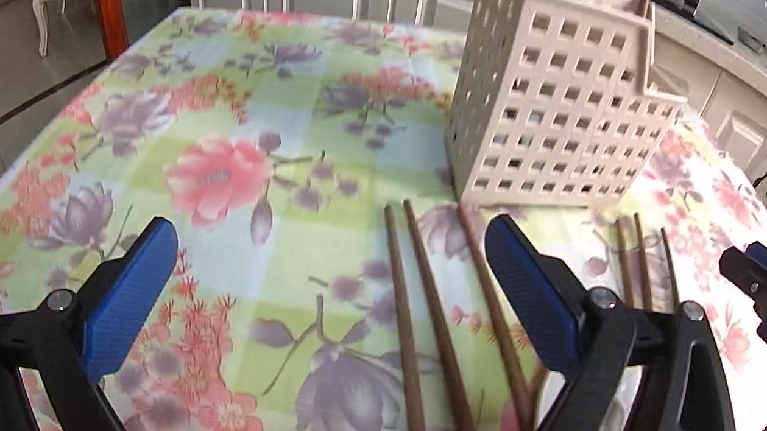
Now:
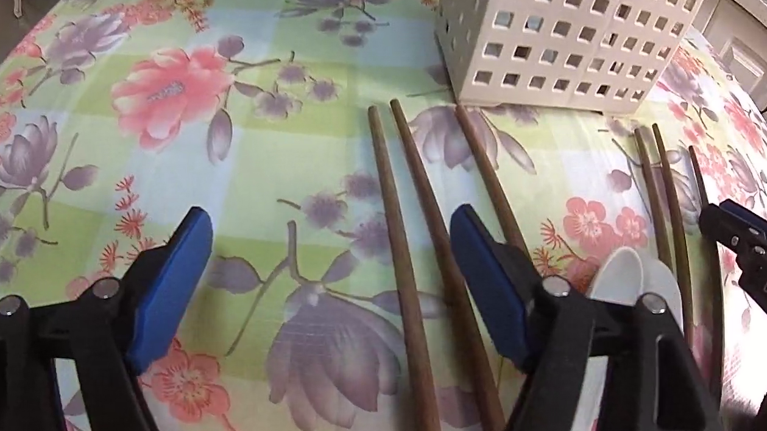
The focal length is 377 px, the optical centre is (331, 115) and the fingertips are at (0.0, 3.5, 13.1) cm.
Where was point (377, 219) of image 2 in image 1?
[388, 296]
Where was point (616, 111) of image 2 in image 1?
[600, 205]
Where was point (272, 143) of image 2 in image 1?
[304, 231]
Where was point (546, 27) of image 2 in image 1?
[535, 143]
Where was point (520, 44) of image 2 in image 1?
[513, 158]
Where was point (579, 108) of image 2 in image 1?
[565, 204]
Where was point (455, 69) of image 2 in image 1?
[459, 173]
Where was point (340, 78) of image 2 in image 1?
[362, 177]
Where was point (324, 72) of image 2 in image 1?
[349, 171]
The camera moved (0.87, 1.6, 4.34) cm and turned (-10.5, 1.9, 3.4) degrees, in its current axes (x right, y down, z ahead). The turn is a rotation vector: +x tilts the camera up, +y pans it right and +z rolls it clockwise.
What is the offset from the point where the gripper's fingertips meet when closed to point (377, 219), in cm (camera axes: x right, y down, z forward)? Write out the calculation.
In image 1: (388, 296)
Lens distortion: too large to triangulate
Estimated depth: about 15.5 cm
Right of the camera: about 2.0 cm
Down from the camera: about 4.4 cm
From the fingertips = (right, down, depth) - fingertips = (2.0, 4.4, 15.5) - (0.0, 3.5, 13.1) = (2.0, 0.9, 2.4) cm
Between the fingers? no
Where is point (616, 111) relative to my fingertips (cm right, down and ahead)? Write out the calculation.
In image 1: (600, 205)
Lens distortion: significant, but it mostly cancels in the depth
Corrected for the turn = (600, 205) rotated by (10.5, -1.9, -3.4) degrees = (579, 118)
Disparity in x = 579 - 616 = -37 px
Pixels from centre = 579 - 331 = 248 px
Depth = (focal length * move right - pixels from centre * move ahead) / disparity = (377 * 0.87 - 248 * 4.34) / (-37) = (327.99 - 1076.32) / (-37) = -748.33 / (-37) = 20.2 cm
Right of the camera: about 19.4 cm
Down from the camera: about -0.3 cm
From the fingertips = (right, down, depth) - fingertips = (19.4, -0.3, 20.2) - (0.0, 3.5, 13.1) = (19.4, -3.8, 7.1) cm
Between the fingers? no
